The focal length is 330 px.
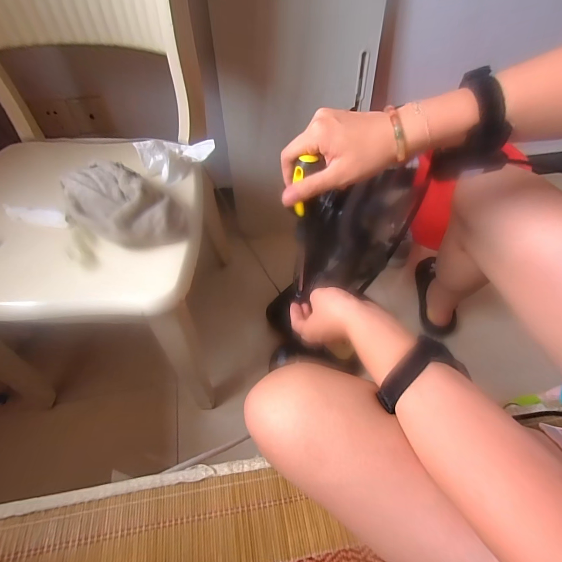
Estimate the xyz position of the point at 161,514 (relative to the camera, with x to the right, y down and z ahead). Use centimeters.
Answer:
(-12.5, 24.6, 34.7)

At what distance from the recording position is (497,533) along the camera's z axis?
19.5 cm

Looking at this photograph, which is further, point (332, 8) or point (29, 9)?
point (332, 8)

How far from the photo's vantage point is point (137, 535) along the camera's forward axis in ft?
1.100

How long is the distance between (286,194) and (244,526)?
0.345 metres

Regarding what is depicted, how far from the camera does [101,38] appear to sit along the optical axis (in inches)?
23.03

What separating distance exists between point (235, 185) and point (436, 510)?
93.8 cm

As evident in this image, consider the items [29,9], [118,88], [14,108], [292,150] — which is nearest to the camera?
[292,150]

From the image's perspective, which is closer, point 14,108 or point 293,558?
point 293,558

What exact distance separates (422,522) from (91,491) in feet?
1.097

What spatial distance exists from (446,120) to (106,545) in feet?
1.708

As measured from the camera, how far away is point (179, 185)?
557 mm

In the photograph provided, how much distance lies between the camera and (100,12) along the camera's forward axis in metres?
0.564

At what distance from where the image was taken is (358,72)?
864 mm

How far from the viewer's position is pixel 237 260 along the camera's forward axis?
1.044 m

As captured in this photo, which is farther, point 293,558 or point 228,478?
point 228,478

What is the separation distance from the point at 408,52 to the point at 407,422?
92.1 centimetres

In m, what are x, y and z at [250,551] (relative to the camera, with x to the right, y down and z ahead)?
(-0.030, 0.273, 0.329)

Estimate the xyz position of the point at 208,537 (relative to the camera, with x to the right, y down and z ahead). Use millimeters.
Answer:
(-74, 263, 335)

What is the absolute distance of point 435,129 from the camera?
0.974 feet

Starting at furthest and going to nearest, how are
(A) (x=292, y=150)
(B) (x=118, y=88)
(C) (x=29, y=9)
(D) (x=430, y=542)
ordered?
(B) (x=118, y=88) > (C) (x=29, y=9) > (A) (x=292, y=150) > (D) (x=430, y=542)

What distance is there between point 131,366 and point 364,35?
0.957 metres

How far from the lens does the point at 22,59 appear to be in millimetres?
729
